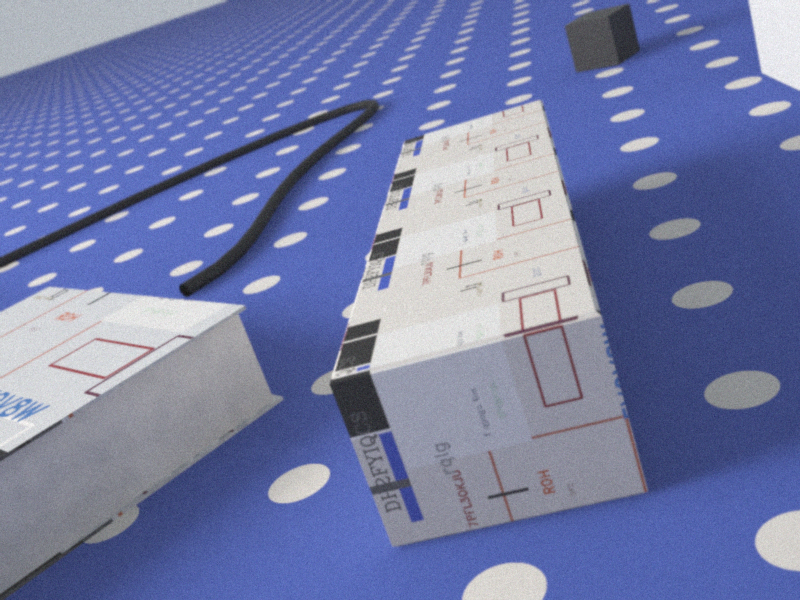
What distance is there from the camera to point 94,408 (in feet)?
0.765

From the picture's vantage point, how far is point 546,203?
229mm

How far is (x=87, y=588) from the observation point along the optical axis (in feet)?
0.697

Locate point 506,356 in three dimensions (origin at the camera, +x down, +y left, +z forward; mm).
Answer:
(10, -19, 171)

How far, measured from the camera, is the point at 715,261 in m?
0.263

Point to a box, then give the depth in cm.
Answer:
[481, 342], 17.1 cm

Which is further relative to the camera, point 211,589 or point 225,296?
point 225,296

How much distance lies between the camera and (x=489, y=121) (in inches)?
12.86

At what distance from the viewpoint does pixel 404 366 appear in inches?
6.84

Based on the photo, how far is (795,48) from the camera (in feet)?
1.216

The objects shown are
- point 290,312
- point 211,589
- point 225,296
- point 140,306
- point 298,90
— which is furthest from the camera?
point 298,90

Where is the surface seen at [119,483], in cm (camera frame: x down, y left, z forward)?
(4.5, 6.9, 23.9)

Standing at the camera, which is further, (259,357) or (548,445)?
(259,357)

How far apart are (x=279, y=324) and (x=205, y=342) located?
7.3 centimetres

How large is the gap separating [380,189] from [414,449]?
0.279 metres

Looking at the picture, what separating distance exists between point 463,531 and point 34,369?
5.52 inches

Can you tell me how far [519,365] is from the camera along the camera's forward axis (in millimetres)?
172
